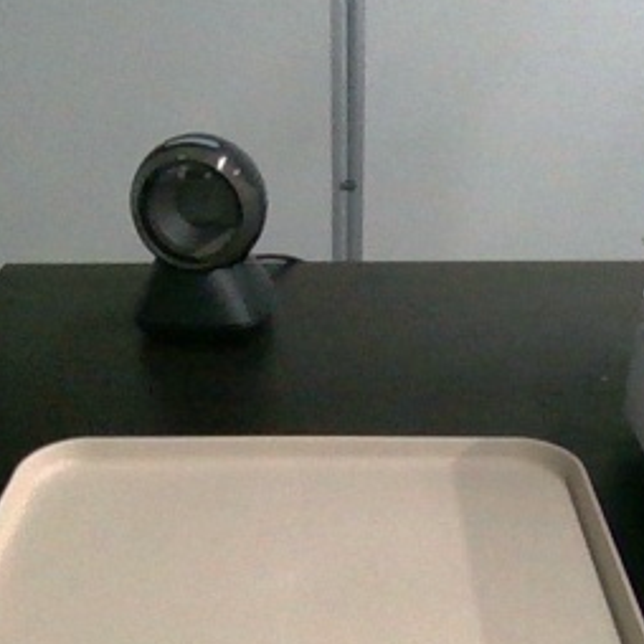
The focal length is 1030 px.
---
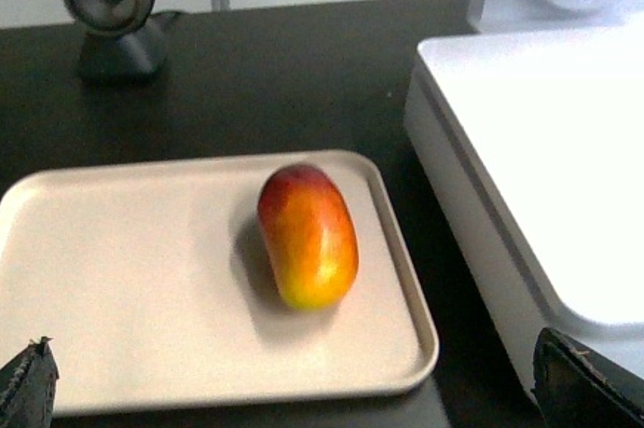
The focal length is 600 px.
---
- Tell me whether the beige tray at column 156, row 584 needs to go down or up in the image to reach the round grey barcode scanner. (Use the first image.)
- Up
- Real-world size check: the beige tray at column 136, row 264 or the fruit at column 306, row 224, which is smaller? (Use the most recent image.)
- The fruit
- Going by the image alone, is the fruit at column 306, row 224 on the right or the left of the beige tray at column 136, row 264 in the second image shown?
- Right
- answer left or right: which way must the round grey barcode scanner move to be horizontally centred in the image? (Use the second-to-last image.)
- Right
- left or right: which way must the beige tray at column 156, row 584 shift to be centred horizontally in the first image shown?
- Right
